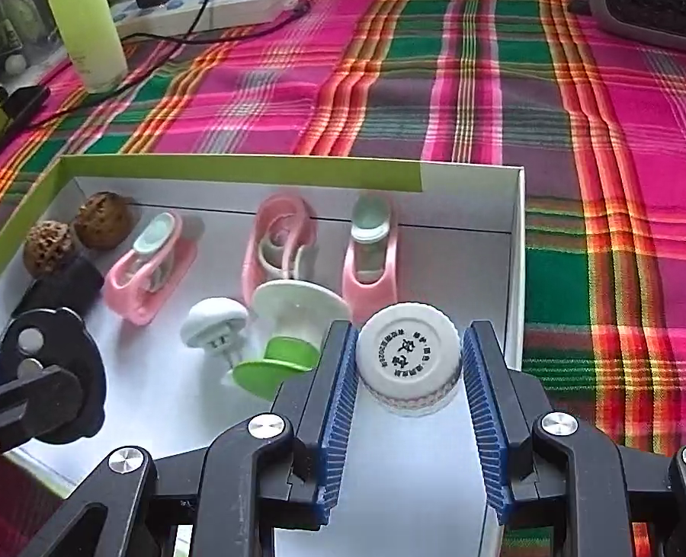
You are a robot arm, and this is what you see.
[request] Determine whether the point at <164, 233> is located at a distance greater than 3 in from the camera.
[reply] Yes
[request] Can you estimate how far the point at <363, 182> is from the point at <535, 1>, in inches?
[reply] That's roughly 11.1 in.
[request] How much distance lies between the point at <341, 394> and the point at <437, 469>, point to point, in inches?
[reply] 2.3 in or so.
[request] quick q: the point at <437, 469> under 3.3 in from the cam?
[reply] No
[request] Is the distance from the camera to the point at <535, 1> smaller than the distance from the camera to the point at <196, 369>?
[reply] No
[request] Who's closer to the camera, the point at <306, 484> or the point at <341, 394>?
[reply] The point at <306, 484>, by the look of it.
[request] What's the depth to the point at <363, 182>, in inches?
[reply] Around 7.1 in.
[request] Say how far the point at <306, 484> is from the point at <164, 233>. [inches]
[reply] About 5.6 in.
